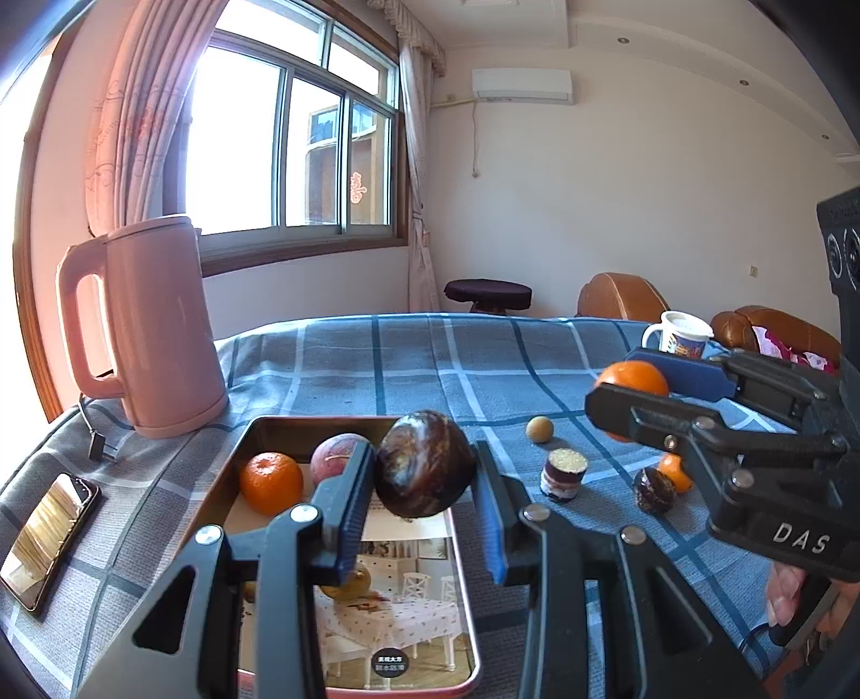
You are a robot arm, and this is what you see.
Q1. Any idea how wide the reddish-purple fruit near (425, 459) is in meters? Round it. Answer in JSON.
A1. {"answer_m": 0.03}

Q2. Nearer to camera: the reddish-purple fruit near (425, 459), or the white mug? Answer in JSON.
A2. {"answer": "reddish-purple fruit"}

Q3. What distance separates the pink kettle from the camera in meters? Round it. Answer in JSON.
A3. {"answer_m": 0.27}

Q4. Say how far the pink kettle near (168, 379) is from the reddish-purple fruit near (425, 459). In meters, please. Round it. Answer in JSON.
A4. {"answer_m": 0.32}

